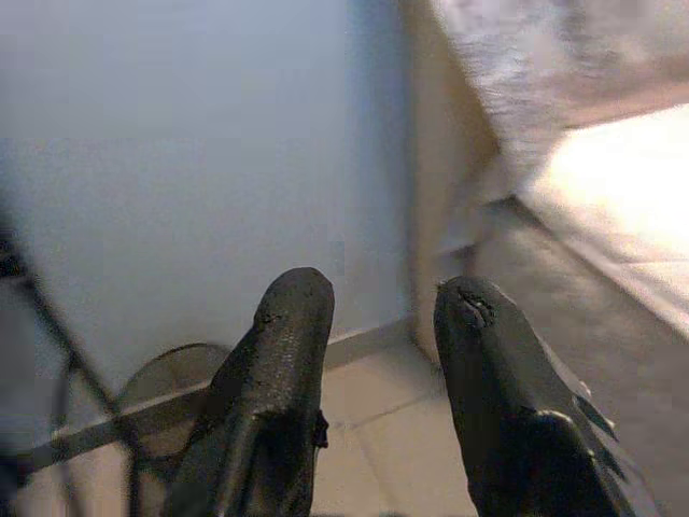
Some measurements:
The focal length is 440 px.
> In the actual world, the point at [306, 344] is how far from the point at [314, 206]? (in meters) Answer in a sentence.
The point at [314, 206] lies at a distance from the point at [306, 344] of about 0.800 m.
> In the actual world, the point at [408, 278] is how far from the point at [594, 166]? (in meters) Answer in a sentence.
The point at [594, 166] lies at a distance from the point at [408, 278] of about 0.488 m.
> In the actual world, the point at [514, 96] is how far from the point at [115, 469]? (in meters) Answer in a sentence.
The point at [115, 469] lies at a distance from the point at [514, 96] of about 0.989 m.
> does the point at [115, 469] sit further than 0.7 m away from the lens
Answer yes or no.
yes
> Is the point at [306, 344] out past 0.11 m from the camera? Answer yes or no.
no
